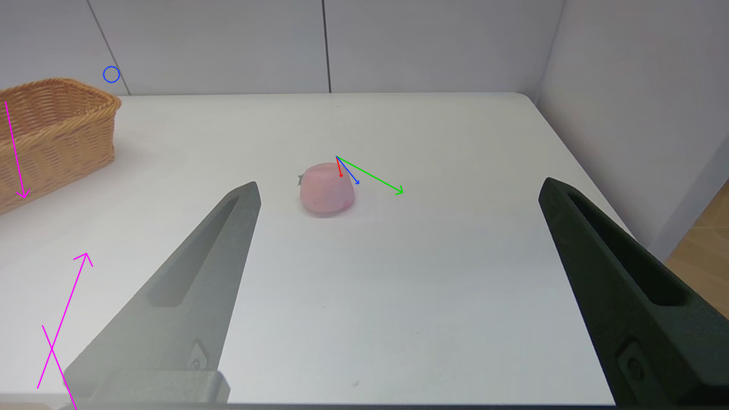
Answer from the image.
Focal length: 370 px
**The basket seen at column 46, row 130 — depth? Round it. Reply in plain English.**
Somewhere near 0.46 metres.

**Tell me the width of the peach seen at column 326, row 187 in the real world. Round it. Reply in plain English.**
0.06 metres, roughly.

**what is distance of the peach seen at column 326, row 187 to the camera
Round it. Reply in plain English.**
It's 0.43 metres away.

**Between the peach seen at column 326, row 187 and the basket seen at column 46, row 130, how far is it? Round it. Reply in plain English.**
Roughly 0.38 metres.

